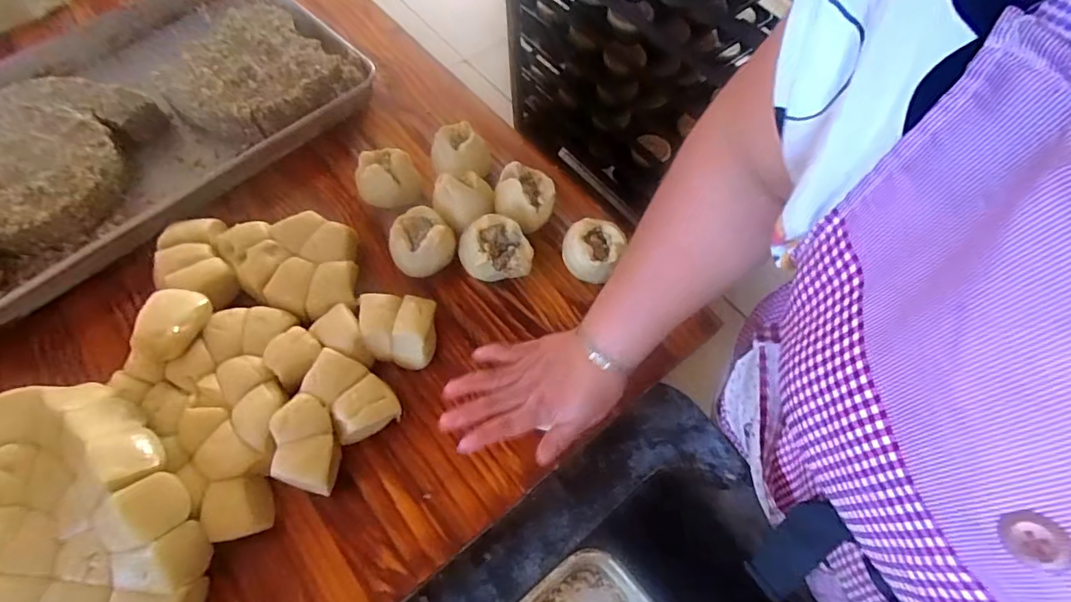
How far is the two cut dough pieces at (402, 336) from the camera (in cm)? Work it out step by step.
Edge pixels: (359, 328), (435, 329)
Actual span ≈ 8.3 cm
Span in pixels = √((435 - 359)² + (329 - 328)²) = 76 px
Focal length ≈ 510 px
Distance from the camera = focal length × actual span / span in pixels = 510 × 8.3 / 76 = 55.7 cm
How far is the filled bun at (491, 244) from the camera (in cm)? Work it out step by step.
Edge pixels: (457, 249), (533, 250)
Actual span ≈ 8.8 cm
Span in pixels = √((533 - 457)² + (250 - 249)²) = 76 px
Distance from the camera = focal length × actual span / span in pixels = 510 × 8.8 / 76 = 59.1 cm
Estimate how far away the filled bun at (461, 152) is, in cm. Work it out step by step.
Edge pixels: (430, 151), (490, 151)
Actual span ≈ 7.6 cm
Span in pixels = 490 - 430 = 60 px
Distance from the camera = focal length × actual span / span in pixels = 510 × 7.6 / 60 = 64.6 cm
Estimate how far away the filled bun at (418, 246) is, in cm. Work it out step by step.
Edge pixels: (422, 205), (422, 278)
Actual span ≈ 8.5 cm
Span in pixels = 278 - 205 = 73 px
Distance from the camera = focal length × actual span / span in pixels = 510 × 8.5 / 73 = 59.4 cm
